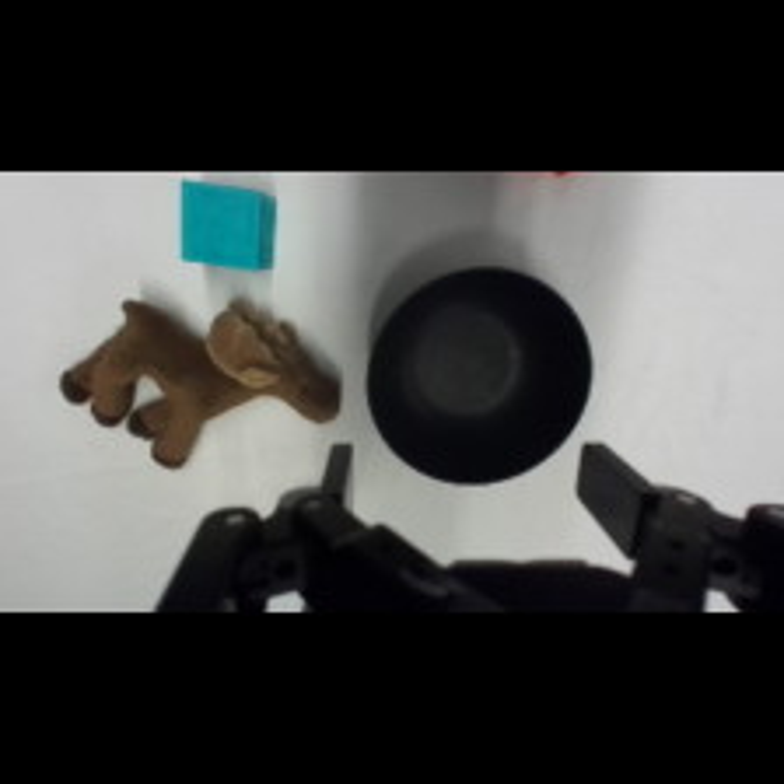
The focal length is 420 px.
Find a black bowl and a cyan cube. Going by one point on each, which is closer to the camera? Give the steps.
Black bowl: pixel (481, 376), depth ≈ 38.5 cm
Cyan cube: pixel (222, 225), depth ≈ 30.5 cm
Comparison: 30.5 < 38.5
Closer to the camera: cyan cube
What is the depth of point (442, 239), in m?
0.36
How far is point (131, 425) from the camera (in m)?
0.38
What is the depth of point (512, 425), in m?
0.38
